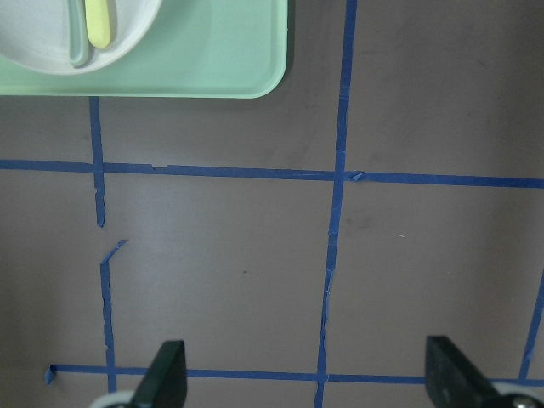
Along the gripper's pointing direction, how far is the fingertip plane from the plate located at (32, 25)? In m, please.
0.224 metres
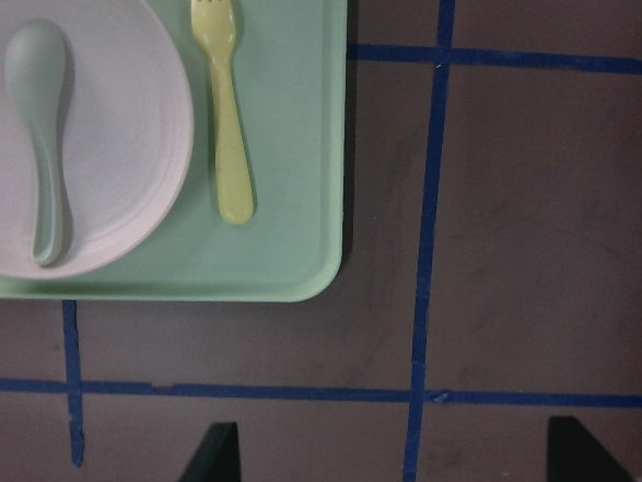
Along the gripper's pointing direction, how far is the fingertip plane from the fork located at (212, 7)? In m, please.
0.166 metres
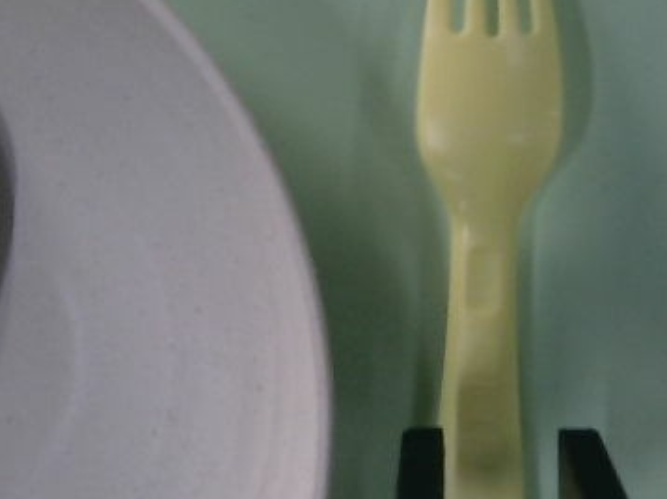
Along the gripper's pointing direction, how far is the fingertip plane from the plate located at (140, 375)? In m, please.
0.017 metres
